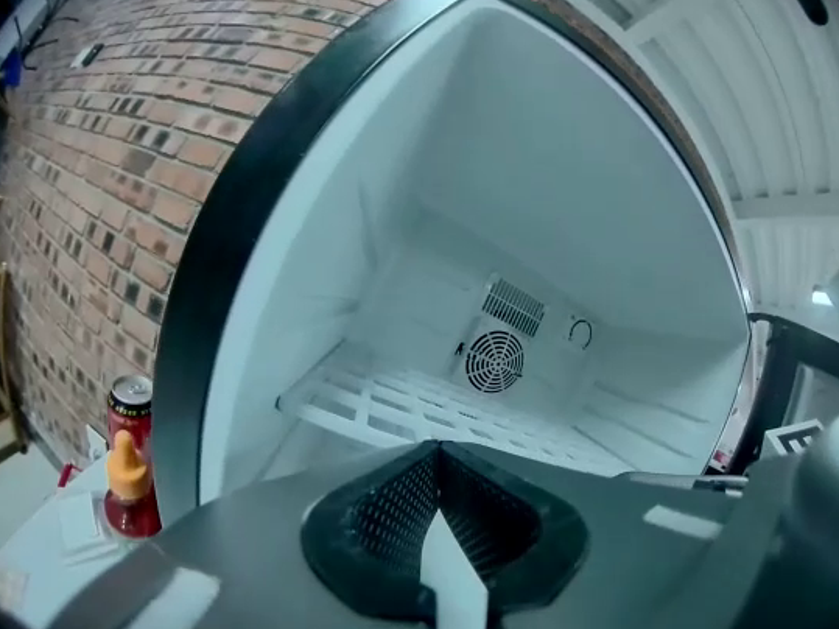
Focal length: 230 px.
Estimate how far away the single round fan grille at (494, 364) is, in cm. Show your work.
Physical span ≈ 8.0 cm
Edges: (494, 330), (494, 393)
Apparent span = 393 - 330 = 63 px
Distance from the camera = focal length * physical span / apparent span = 230 * 8.0 / 63 = 29.2 cm
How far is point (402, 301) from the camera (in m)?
0.254
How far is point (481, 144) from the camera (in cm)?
13.1
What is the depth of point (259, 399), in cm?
6.7
